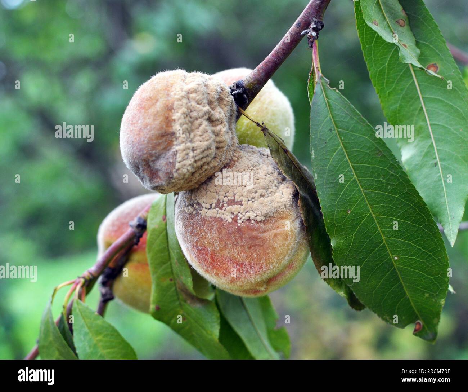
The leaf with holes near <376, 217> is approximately 3.5 cm in width.
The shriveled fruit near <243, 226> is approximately 5.4 cm in width.
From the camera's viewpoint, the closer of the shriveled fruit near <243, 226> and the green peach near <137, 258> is the shriveled fruit.
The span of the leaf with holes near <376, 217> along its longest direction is 10.2 cm.
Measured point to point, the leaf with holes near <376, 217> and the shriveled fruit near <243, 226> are 4.8 cm apart.
